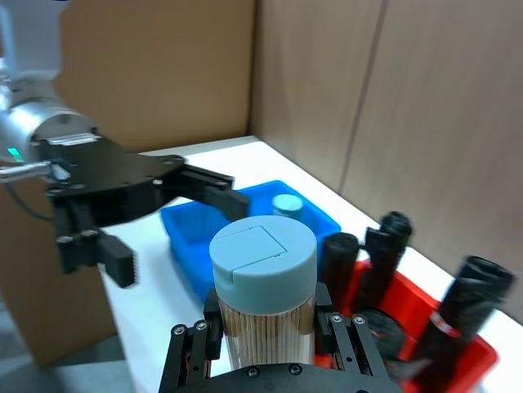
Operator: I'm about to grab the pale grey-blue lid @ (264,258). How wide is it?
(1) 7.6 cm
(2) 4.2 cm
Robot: 2
